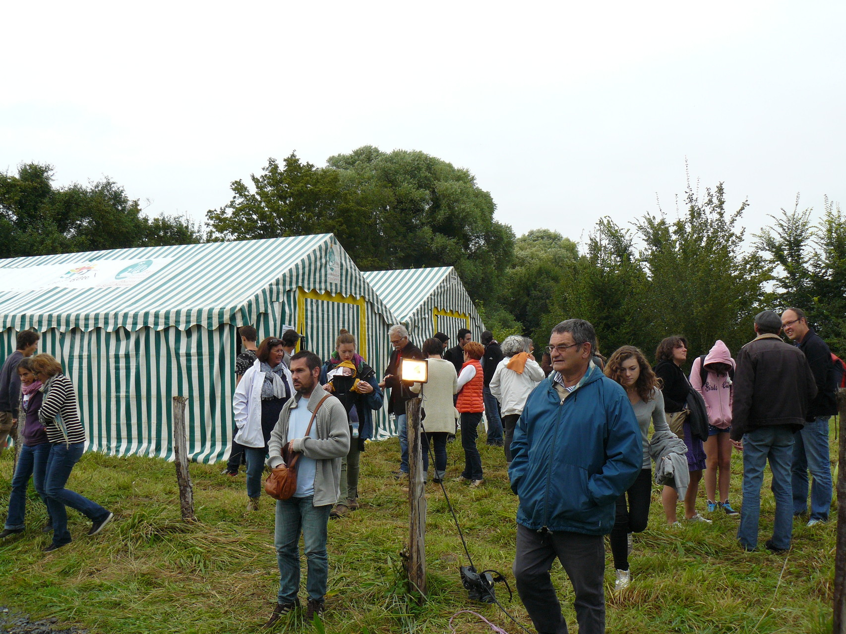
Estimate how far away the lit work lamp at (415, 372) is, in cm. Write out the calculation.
Endpoints: (398, 370), (427, 370)
Real span ~ 19.1 cm
Span in the image = 427 - 398 = 29 px
Focal length ~ 680 px
Distance = focal length * real span / span in the image = 680 * 19.1 / 29 = 447.9 cm
